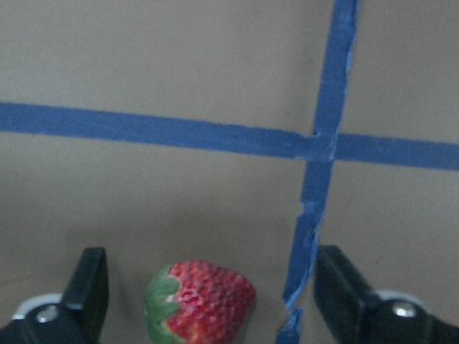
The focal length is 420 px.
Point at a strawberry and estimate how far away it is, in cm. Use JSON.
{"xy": [197, 299], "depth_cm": 13.7}
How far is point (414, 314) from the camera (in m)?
0.101
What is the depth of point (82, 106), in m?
0.140
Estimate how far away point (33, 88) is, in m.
0.138
